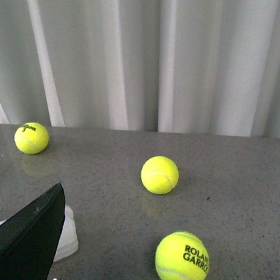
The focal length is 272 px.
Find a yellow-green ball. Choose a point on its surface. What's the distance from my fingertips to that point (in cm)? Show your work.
Where the fingertips would meet: at (172, 193), depth: about 10.0 cm
Yellow-green ball: at (182, 260), depth: about 31.4 cm
Ahead = object depth - fingertip depth = 31.4 - 10.0 = 21.4 cm
Right of the fingertips: about 2.9 cm
Down from the fingertips: about 12.7 cm
Straight-line distance = sqrt(ahead^2 + right^2 + down^2) = sqrt(21.4^2 + 2.9^2 + 12.7^2) = 25.1 cm
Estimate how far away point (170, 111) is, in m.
0.658
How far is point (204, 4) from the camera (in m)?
0.539
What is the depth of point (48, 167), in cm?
56.3
